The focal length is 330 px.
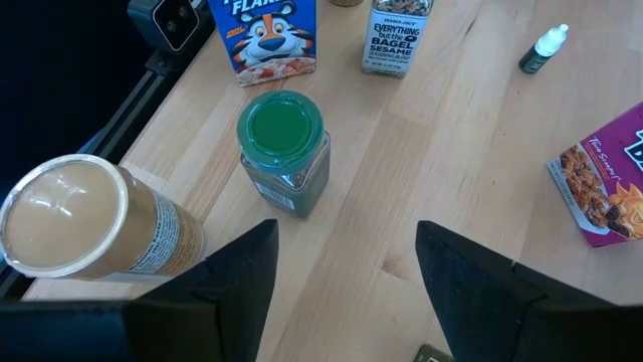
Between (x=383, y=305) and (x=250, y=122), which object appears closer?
(x=250, y=122)

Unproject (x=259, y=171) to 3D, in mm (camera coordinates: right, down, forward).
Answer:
(-33, -5, 179)

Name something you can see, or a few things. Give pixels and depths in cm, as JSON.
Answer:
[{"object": "green-lidded jar", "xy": [283, 151], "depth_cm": 16.2}]

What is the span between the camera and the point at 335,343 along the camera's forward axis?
22.8 centimetres

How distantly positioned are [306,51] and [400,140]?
109 millimetres

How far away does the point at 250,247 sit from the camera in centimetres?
8.2

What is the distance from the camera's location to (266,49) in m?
0.26

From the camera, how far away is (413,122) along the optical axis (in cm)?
28.6

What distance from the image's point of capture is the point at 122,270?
0.17 meters

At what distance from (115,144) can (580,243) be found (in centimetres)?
38.7

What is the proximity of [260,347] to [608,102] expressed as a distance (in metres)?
0.36

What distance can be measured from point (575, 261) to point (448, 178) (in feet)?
0.36

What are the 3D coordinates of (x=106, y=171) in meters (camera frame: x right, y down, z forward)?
(-0.099, -0.004, 0.152)

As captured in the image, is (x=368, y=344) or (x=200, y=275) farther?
(x=368, y=344)

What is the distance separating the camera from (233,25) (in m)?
0.23

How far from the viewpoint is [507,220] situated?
25.7cm

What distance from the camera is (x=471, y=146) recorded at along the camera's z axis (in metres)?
0.28

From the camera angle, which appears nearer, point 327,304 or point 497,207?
point 327,304
